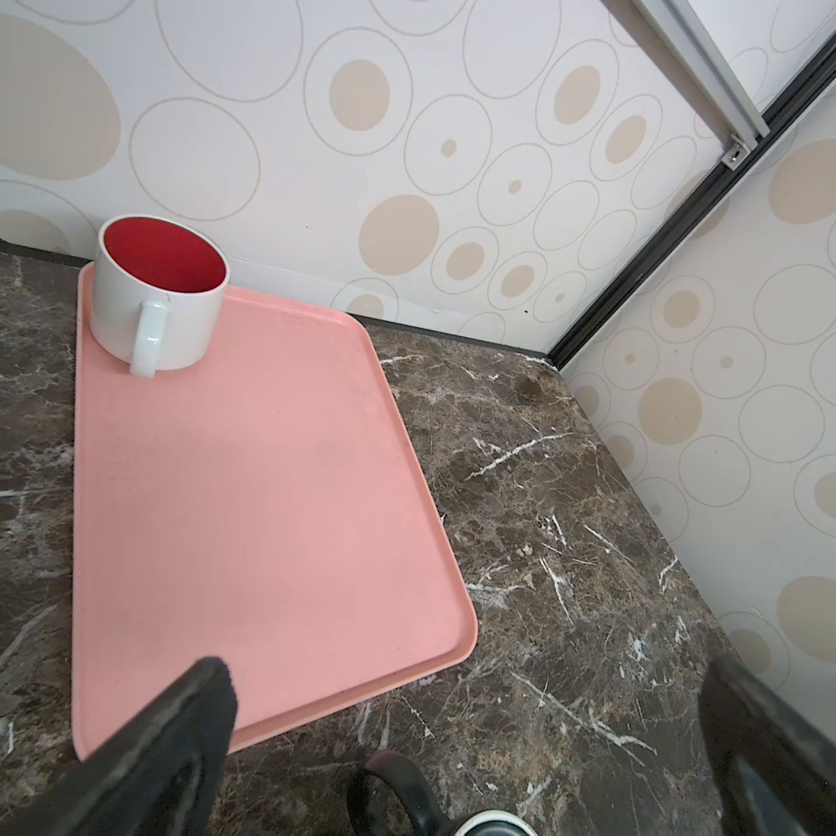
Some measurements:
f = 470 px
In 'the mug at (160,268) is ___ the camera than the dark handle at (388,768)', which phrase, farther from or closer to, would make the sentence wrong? closer to
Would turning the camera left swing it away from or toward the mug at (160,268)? toward
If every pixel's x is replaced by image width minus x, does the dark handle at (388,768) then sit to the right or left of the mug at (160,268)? left
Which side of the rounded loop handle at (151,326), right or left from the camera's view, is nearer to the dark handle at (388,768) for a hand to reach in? right
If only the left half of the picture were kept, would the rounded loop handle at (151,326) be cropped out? no
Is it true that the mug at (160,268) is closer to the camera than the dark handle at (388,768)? no
